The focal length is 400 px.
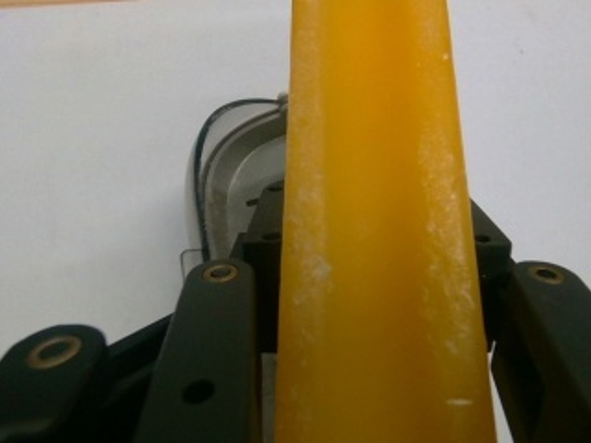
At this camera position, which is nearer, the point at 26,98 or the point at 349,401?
the point at 349,401

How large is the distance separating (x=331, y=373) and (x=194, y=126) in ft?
0.473

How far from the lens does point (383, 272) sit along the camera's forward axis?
71 mm

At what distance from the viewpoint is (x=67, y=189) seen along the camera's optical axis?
0.556 feet

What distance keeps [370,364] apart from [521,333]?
0.091ft

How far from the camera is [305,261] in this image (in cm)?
7.3

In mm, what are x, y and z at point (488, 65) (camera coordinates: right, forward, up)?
(109, 217, 89)

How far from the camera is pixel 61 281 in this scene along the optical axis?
0.525 ft

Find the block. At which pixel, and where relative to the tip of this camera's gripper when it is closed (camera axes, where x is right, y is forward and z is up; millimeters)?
(372, 185), offset (-1, -31, 2)

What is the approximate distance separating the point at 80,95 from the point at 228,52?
0.067 meters

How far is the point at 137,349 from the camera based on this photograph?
74 mm

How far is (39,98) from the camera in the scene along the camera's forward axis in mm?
178

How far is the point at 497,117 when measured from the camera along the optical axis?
8.18 inches

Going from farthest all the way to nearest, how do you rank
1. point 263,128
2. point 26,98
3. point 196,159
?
point 26,98
point 263,128
point 196,159

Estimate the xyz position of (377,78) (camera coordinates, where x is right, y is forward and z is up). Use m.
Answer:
(0.017, 0.081, 0.029)

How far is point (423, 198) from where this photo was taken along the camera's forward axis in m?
0.074

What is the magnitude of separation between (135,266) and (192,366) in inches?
4.60

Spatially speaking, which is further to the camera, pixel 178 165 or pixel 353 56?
pixel 178 165
